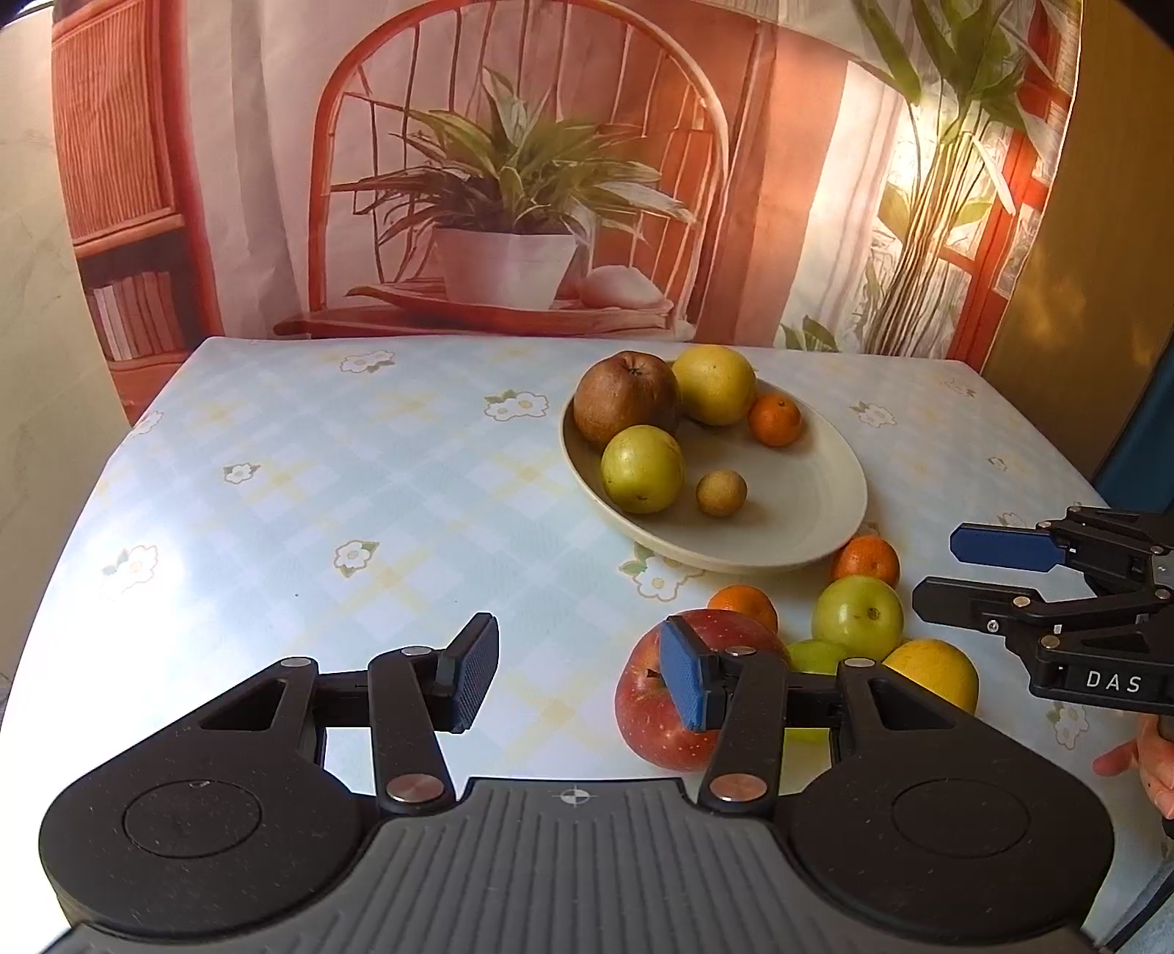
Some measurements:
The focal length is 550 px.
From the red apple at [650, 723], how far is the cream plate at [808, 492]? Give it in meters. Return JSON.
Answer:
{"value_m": 0.213}
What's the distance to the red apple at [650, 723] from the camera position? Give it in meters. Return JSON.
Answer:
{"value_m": 0.180}
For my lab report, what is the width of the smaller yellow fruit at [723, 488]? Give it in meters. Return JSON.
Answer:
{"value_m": 0.028}
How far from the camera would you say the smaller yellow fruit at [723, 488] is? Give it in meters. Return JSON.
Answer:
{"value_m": 0.292}
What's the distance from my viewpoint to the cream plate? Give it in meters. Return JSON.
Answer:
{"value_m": 0.332}
